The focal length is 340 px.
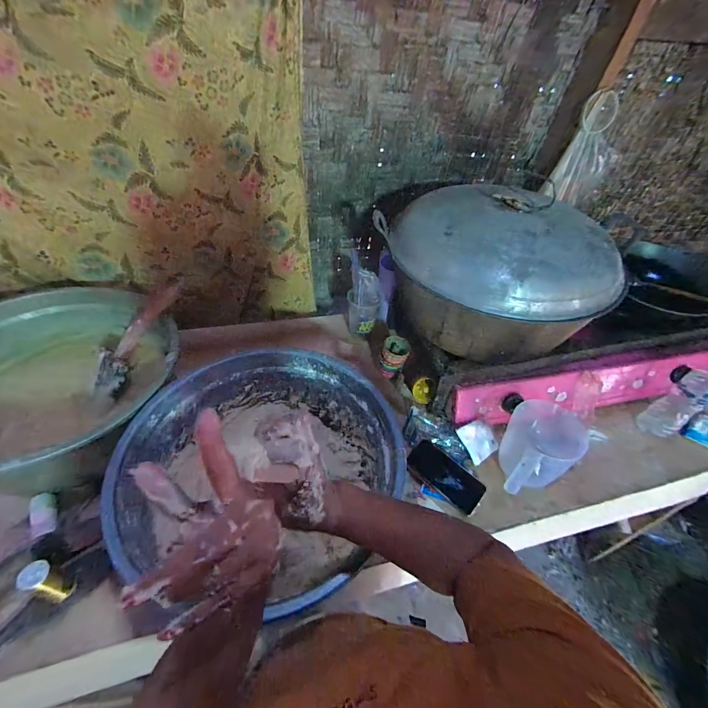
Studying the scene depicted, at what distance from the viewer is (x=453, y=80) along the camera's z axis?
80.0 centimetres

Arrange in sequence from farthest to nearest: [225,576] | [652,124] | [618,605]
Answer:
1. [618,605]
2. [652,124]
3. [225,576]

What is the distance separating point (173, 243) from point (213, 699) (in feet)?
2.684

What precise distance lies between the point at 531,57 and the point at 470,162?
0.820 feet

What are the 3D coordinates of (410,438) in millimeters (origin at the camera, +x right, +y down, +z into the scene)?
(122, 180, 722)

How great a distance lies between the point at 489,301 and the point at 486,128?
2.169 feet

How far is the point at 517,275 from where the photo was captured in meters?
0.538

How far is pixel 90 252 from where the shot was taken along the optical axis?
780mm

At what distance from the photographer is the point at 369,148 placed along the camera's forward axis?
2.843 ft

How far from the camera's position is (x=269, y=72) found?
672 millimetres

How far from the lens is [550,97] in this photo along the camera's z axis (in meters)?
0.891

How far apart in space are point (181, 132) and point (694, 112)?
1.484 m

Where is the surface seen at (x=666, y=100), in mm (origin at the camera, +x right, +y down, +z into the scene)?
(917, -742, 960)

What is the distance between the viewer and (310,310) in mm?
1045

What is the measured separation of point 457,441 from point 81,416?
2.368 ft

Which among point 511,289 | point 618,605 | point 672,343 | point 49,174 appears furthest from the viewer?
point 618,605

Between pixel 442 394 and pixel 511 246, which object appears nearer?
pixel 511 246

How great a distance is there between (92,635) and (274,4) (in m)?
1.086

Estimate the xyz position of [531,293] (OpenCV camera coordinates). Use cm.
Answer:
(28.6, -9.7, 53.4)

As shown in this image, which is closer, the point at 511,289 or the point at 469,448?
the point at 511,289

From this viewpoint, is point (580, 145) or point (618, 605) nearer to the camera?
point (580, 145)

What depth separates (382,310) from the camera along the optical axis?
0.987m

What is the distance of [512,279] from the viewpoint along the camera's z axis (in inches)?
21.21
